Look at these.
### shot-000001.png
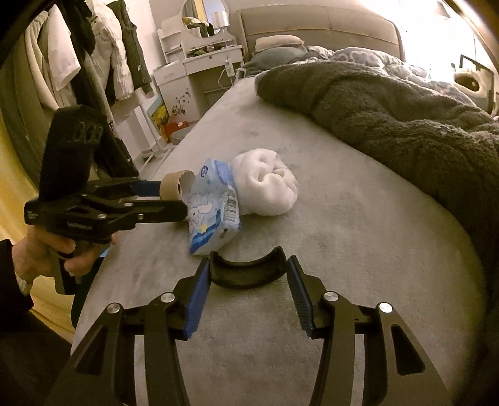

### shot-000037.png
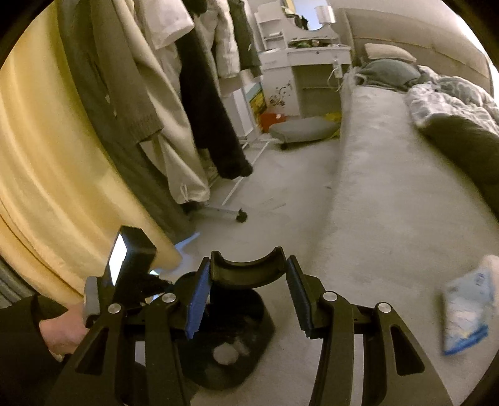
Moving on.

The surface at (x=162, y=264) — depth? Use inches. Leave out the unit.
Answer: 27
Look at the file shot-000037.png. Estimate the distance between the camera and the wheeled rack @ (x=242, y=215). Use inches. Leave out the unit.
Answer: 33
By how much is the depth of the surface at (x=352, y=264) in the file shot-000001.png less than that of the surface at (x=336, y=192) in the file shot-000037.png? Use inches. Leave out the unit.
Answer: 7
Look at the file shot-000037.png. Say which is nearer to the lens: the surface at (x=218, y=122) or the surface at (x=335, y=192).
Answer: surface at (x=335, y=192)
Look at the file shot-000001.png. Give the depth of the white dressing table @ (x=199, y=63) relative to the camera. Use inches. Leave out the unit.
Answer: 45
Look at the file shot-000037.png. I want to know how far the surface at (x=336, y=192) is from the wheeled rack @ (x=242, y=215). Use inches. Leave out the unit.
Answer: 23
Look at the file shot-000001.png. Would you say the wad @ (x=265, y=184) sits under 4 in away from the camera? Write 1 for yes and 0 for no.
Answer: 0
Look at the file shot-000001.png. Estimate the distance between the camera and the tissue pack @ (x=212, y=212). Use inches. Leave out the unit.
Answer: 6
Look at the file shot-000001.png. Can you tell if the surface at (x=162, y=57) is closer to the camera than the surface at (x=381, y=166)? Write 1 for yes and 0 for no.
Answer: 0
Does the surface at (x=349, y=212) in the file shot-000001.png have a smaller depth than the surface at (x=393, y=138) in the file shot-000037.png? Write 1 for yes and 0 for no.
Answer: 1
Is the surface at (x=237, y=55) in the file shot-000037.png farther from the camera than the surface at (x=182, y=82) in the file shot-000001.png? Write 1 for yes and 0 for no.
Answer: 0
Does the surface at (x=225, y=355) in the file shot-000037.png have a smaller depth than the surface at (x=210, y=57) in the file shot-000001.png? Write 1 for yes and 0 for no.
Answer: 1
